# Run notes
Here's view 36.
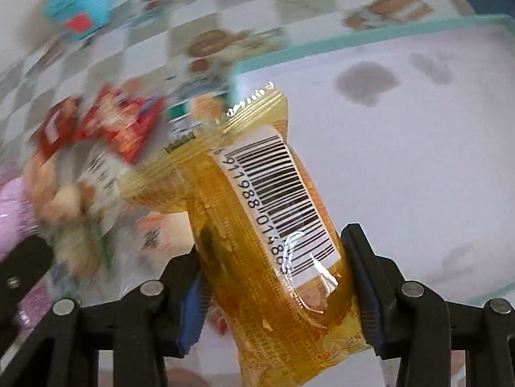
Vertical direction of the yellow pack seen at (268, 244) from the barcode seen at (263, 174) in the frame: down
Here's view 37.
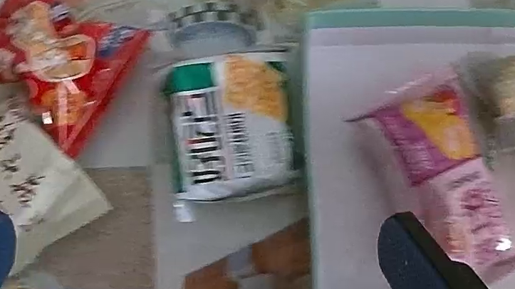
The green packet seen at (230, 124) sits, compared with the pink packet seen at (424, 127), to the left in the photo.
